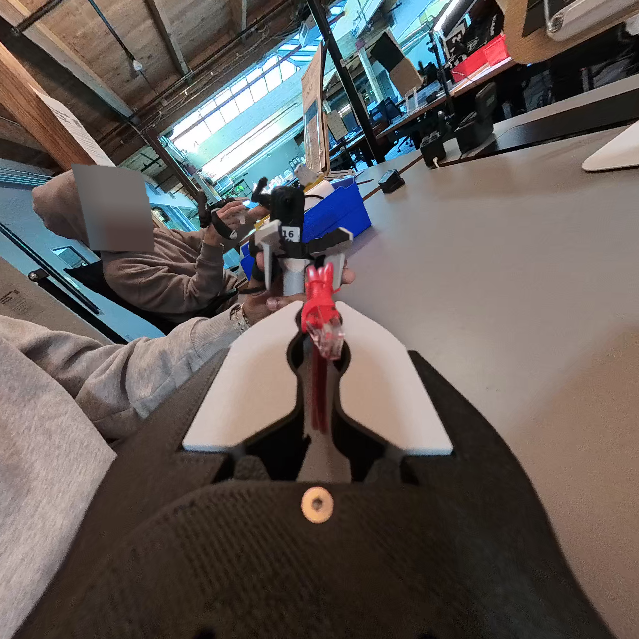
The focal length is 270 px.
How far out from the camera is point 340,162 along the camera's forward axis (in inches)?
162.72

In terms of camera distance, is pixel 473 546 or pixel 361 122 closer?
pixel 473 546

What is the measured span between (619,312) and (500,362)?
0.072 metres

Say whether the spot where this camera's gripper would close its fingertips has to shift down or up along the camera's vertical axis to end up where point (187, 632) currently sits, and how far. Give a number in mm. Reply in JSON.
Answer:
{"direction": "down", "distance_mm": 50}

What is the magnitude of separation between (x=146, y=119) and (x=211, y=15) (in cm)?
198.5

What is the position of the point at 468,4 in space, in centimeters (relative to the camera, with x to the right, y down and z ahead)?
(84.6, -178.3, 151.9)

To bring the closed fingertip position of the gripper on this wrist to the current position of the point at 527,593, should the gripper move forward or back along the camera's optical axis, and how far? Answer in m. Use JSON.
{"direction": "back", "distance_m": 0.105}

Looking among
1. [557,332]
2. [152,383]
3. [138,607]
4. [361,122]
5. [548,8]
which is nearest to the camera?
[138,607]

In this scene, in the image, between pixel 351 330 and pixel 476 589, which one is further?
pixel 351 330

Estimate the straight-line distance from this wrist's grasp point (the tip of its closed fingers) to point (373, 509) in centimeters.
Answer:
10.5

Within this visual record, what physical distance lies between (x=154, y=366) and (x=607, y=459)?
0.451 metres

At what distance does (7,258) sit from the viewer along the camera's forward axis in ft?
9.928

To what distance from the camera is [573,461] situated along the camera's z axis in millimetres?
126

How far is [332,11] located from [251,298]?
7323 millimetres

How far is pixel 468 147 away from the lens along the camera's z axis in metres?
0.580

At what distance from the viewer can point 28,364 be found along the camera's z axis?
0.313 m

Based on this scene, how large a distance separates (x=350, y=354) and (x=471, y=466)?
0.046 m

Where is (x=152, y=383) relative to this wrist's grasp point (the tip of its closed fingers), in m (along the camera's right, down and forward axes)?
(-0.236, 0.097, 0.233)

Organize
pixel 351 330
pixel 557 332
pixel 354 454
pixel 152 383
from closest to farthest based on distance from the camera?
pixel 354 454
pixel 351 330
pixel 557 332
pixel 152 383

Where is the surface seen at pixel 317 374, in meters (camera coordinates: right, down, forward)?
(-0.001, 0.029, 0.139)

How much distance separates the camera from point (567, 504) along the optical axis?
11.7cm

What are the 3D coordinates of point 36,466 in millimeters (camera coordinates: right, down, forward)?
(-262, 136, 248)

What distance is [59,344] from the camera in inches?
14.66

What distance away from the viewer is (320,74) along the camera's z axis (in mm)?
1057

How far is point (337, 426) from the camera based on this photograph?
2.99 inches

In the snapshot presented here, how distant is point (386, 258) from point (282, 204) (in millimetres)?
172
